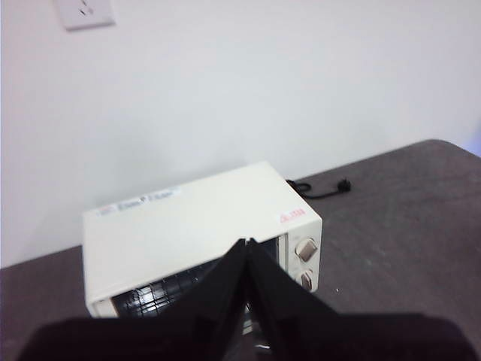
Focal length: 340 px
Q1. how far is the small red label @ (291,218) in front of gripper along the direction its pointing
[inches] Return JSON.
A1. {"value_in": 15.1}

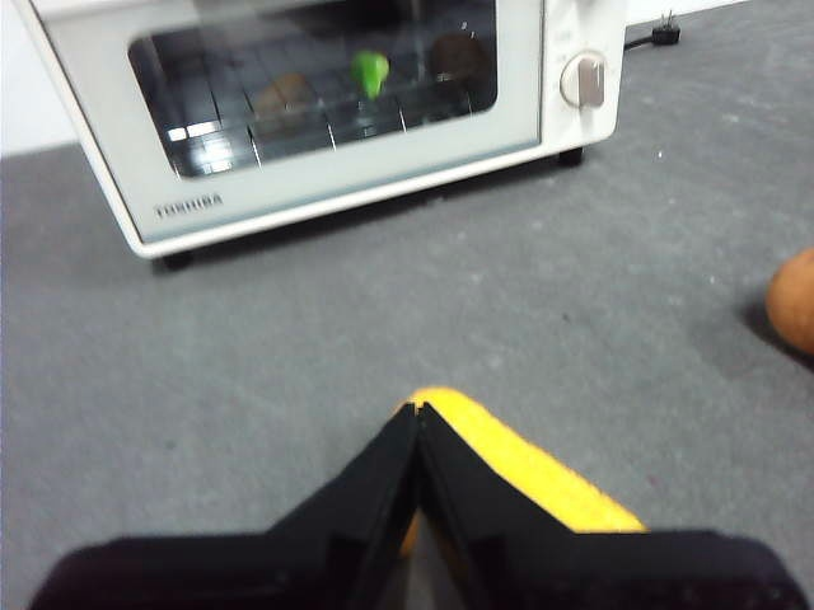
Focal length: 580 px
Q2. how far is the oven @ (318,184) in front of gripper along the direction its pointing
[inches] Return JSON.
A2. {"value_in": 11.7}

